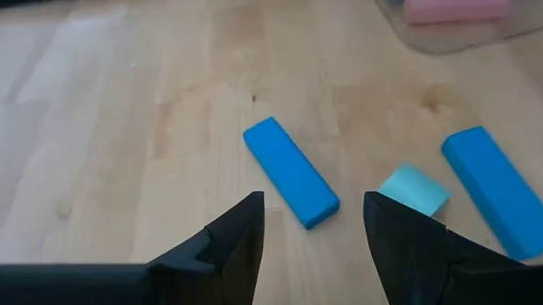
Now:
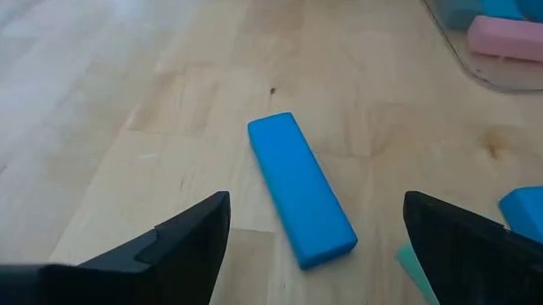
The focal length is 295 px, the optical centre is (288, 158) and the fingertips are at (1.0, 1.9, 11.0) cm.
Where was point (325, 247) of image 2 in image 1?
[319, 211]
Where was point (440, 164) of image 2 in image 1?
[394, 128]
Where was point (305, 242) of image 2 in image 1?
[304, 210]
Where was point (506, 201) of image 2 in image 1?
[445, 146]
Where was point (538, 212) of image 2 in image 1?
[465, 151]
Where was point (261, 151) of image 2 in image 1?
[259, 153]
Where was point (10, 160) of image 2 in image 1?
[73, 202]
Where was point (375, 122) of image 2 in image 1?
[339, 105]
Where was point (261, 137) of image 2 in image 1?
[255, 142]
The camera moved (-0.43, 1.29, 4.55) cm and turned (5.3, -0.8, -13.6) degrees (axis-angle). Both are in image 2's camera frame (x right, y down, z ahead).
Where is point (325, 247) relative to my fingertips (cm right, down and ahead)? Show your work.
In image 1: (319, 211)
Lens distortion: small
With the camera's turn undone = (319, 211) rotated by (-5.3, 0.8, 13.6) degrees = (307, 246)
Shift in x = 307 − 325 = -18 px
Pixels from centre = 307 − 288 = 19 px
Depth = (focal length × move right − pixels from centre × move ahead) ÷ shift = (295 × (-0.43) − 19 × 4.55) ÷ (-18) = (-126.85 − 86.45) ÷ (-18) = -213.3 ÷ (-18) = 11.9 cm
Right of the camera = (x − centre x) × depth ÷ focal length = (325 − 288) × 11.9 ÷ 295 = 1.5 cm
Down from the camera = (y − centre y) × depth ÷ focal length = (247 − 158) × 11.9 ÷ 295 = 3.6 cm
Offset = (right, down, depth) − fingertips = (1.5, 3.6, 11.9) − (1.0, 1.9, 11.0) = (0.5, 1.7, 0.9) cm
Between the fingers? no
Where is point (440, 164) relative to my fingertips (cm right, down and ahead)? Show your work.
In image 1: (394, 128)
Lens distortion: small
With the camera's turn undone = (394, 128) rotated by (-5.3, 0.8, 13.6) degrees = (399, 181)
Shift in x = 399 − 440 = -41 px
Pixels from centre = 399 − 288 = 111 px
Depth = (focal length × move right − pixels from centre × move ahead) ÷ shift = (295 × (-0.43) − 111 × 4.55) ÷ (-41) = (-126.85 − 505.05) ÷ (-41) = -631.9 ÷ (-41) = 15.4 cm
Right of the camera = (x − centre x) × depth ÷ focal length = (440 − 288) × 15.4 ÷ 295 = 7.9 cm
Down from the camera = (y − centre y) × depth ÷ focal length = (164 − 158) × 15.4 ÷ 295 = 0.3 cm
Offset = (right, down, depth) − fingertips = (7.9, 0.3, 15.4) − (1.0, 1.9, 11.0) = (6.9, -1.6, 4.4) cm
Between the fingers? no
